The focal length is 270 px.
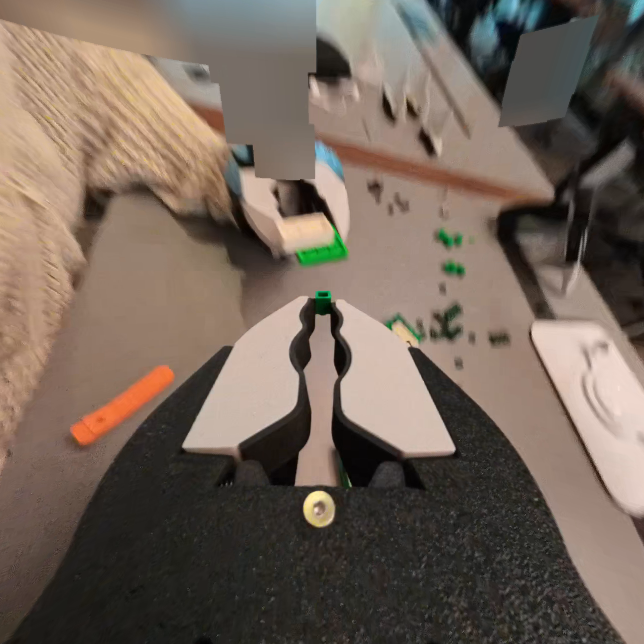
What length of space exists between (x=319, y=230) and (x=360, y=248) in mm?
216

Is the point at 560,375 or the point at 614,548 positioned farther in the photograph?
the point at 560,375

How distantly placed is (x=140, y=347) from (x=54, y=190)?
0.437 feet

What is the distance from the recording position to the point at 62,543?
0.171m

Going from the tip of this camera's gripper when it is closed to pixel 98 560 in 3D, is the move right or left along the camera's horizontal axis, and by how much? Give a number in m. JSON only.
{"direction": "left", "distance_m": 0.038}

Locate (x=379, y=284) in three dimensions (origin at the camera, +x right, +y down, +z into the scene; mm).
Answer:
(74, -48, 350)

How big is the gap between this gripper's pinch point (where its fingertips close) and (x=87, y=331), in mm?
220

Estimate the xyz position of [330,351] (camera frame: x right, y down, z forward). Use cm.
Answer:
(0.9, 3.1, 28.8)

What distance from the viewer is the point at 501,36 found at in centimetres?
253.4

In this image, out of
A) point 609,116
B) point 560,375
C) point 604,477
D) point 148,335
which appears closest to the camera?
point 148,335

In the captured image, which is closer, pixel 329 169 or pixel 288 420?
pixel 288 420

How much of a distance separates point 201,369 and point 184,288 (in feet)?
0.724

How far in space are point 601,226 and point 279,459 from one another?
120.92 inches

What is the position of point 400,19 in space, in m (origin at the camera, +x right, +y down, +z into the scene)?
(0.246, -0.942, 0.843)

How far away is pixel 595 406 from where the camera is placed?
0.345 metres

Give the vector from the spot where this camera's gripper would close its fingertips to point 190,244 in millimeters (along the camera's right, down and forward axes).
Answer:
(-147, -77, 156)

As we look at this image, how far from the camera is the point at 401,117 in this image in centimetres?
49.3

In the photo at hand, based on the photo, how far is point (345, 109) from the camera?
0.473 metres

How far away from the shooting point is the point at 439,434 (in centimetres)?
6.7

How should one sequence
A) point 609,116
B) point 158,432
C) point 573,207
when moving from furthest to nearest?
point 609,116, point 573,207, point 158,432

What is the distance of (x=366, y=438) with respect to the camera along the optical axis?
2.59 inches

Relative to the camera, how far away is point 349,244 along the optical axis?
1.212 feet

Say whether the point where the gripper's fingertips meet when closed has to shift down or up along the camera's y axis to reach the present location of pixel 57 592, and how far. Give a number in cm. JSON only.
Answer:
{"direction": "down", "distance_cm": 5.2}

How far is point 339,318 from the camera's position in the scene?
0.111 metres

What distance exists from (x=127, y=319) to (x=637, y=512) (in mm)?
563

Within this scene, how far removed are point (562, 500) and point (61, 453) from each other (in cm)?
45.2
